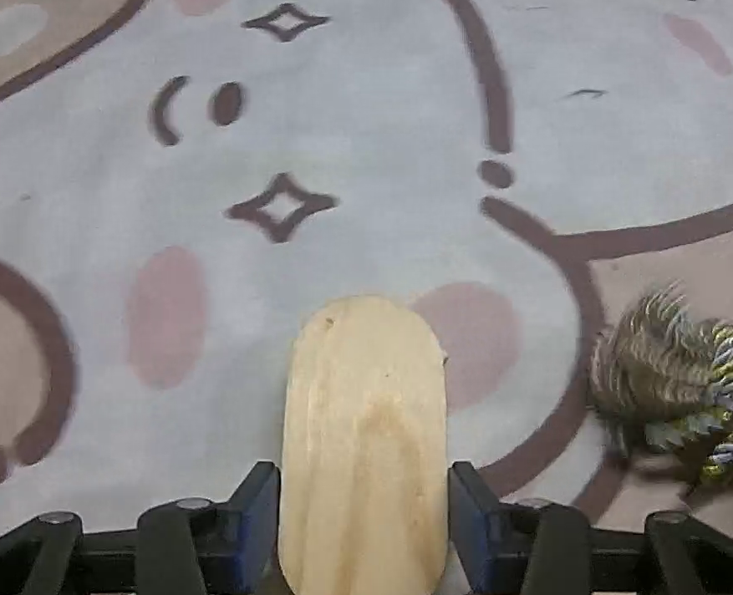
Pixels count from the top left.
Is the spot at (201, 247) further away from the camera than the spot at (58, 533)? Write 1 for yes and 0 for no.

1

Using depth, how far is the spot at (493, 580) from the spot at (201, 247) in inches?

6.0 inches.

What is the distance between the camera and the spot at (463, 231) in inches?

8.7 inches.

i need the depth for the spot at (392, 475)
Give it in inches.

5.6 inches.

